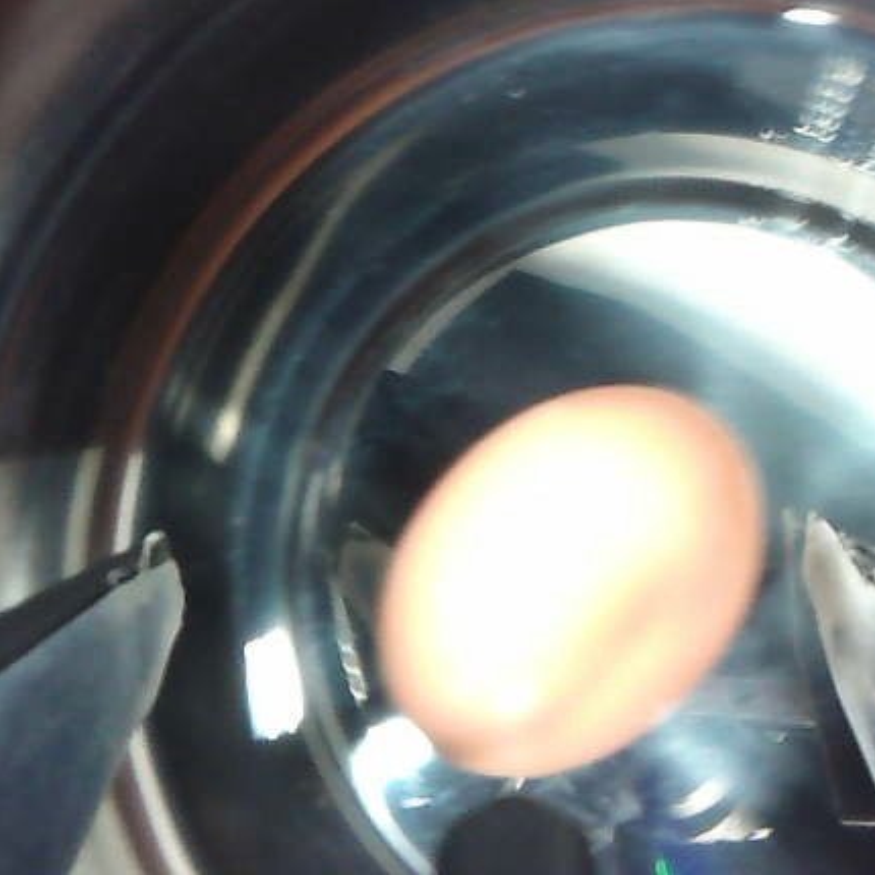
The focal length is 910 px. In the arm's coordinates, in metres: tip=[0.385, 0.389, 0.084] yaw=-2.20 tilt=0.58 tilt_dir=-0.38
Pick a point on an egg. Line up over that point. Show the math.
Egg: pixel (570, 572)
Where the gripper would land: (499, 560)
Error right in the image ≈ 0.012 m
Error up in the image ≈ -0.001 m
Image right, in the arm's axes = (cos(yaw), sin(yaw)) = (cos(-2.20), sin(-2.20)) = (-0.589, -0.808)
Image up, in the arm's axes = (-sin(yaw), cos(yaw)) = (0.808, -0.589)
Move = error right * image right + error up * image up = 0.012 * (-0.589, -0.808) + (-0.001) * (0.808, -0.589) = (-0.008, -0.009) m
New position = tip + move = (0.385, 0.389) + (-0.008, -0.009) = (0.377, 0.380) m
Length of the move = sqrt((-0.008)^2 + (-0.009)^2) = 0.012 m
Lined up already (within 0.02 m)? 0.012 < 0.02, so yes
